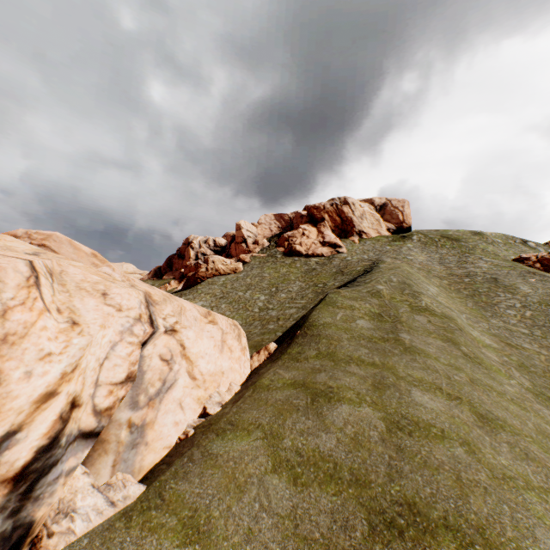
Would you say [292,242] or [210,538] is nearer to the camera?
[210,538]

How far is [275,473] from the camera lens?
870 cm

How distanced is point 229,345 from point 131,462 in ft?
26.2

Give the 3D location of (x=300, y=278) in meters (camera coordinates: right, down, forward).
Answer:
(4.15, 0.63, 44.97)

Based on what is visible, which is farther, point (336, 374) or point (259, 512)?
point (336, 374)

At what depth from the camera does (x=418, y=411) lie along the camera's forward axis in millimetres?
10898

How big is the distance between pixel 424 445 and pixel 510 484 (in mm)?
2268

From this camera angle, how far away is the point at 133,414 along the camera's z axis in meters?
10.3

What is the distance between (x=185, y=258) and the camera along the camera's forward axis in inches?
2771

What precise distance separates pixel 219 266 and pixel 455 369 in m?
40.2

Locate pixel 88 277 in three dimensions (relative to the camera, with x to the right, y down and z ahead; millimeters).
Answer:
(-6712, 77, 9875)

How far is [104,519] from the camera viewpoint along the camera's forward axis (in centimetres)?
739

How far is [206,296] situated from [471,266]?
40.4 meters

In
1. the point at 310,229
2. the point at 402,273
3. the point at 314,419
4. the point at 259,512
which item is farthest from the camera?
the point at 310,229

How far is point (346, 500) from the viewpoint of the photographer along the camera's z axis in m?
7.86

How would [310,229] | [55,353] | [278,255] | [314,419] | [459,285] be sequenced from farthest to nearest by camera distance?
[310,229] > [278,255] > [459,285] > [314,419] > [55,353]

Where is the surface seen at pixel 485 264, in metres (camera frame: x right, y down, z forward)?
(32.99, -1.68, 43.00)

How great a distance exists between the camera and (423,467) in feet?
28.0

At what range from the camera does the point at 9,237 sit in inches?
442

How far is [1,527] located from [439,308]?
983 inches

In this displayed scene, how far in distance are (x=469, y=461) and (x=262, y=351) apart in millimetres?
12817

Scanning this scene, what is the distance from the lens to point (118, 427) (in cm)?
977

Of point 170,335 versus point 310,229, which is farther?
point 310,229
